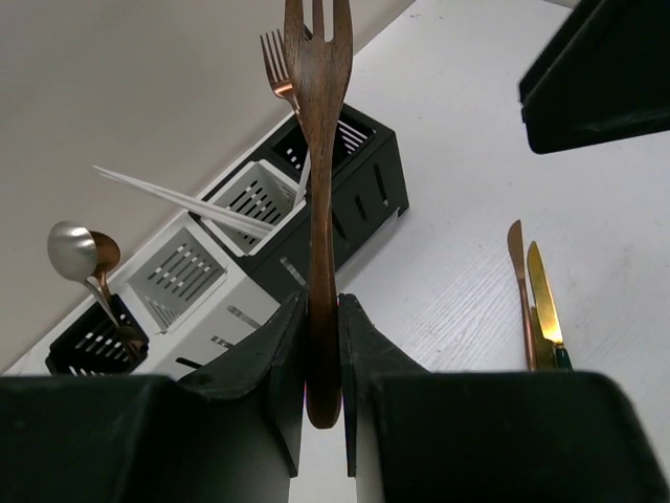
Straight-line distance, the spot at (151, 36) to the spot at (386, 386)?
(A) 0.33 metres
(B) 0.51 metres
B
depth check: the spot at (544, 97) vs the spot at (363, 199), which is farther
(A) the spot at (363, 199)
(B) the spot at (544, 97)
A
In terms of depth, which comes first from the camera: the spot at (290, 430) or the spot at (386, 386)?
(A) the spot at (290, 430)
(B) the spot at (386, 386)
B
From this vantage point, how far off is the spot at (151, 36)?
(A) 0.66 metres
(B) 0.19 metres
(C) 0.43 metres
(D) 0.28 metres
C
